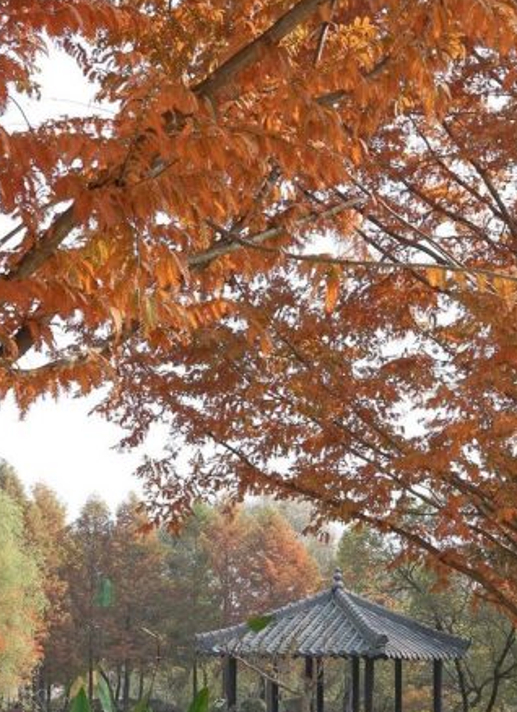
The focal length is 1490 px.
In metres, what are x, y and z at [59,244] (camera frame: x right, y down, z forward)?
(-0.53, -0.30, 4.00)

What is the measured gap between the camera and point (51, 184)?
3982 millimetres

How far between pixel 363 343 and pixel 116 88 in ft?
14.3

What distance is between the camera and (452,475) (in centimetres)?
929

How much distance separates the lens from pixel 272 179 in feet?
17.4

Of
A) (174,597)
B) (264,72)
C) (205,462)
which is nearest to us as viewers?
(264,72)

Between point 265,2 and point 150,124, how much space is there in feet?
4.55

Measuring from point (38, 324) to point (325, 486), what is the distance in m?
5.21

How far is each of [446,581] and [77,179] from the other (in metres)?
6.45

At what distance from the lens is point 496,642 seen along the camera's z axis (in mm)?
37928

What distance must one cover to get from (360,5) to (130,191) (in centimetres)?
140

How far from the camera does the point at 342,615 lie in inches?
939

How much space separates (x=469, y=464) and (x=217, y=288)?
13.1ft

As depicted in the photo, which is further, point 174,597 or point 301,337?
point 174,597

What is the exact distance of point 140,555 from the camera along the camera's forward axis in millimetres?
62880

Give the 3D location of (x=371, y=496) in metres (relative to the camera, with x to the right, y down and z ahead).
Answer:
(0.71, 0.88, 9.36)

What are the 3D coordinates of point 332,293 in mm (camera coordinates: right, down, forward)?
(262, -222, 5279)

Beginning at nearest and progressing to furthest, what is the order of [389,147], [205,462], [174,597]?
[389,147] → [205,462] → [174,597]

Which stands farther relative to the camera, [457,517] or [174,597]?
[174,597]

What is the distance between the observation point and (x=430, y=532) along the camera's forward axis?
9.99 m

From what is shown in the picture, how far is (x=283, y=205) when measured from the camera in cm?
588

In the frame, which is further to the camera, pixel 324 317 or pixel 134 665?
pixel 134 665

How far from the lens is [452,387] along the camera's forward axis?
8853 mm
